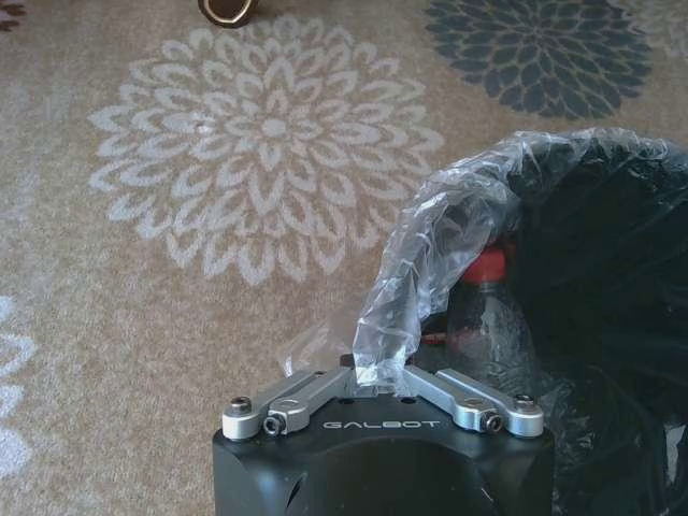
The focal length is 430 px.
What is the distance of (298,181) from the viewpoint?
1.734 ft

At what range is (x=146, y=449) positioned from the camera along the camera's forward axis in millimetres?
391

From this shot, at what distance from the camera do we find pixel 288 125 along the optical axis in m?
0.56

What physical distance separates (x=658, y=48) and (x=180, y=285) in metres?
0.83

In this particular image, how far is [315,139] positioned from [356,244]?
0.16 meters

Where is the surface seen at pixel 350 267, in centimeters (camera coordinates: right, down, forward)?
(0.6, 0.4, 48.8)

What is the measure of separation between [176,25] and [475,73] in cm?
45.0

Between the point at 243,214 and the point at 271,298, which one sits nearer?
the point at 271,298

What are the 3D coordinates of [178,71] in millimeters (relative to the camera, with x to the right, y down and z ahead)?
(-231, -266, 582)

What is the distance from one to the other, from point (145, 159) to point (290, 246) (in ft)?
0.71

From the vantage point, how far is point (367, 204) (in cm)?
52.4

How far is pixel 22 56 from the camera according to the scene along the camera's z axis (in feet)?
1.85

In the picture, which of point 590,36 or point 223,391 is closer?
point 223,391

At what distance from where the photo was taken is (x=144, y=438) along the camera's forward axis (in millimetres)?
395

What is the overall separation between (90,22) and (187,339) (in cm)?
50.1

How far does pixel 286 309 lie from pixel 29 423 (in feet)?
0.85

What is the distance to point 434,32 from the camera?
666mm

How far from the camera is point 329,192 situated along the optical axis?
1.725 feet

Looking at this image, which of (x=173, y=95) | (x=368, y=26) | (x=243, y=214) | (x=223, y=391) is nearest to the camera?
(x=223, y=391)

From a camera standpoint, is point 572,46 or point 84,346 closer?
point 84,346

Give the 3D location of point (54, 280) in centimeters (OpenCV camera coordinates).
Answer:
(-31.1, 1.7, 44.7)

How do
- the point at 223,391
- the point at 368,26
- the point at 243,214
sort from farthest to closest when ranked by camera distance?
1. the point at 368,26
2. the point at 243,214
3. the point at 223,391

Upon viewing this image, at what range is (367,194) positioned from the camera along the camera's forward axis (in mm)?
530
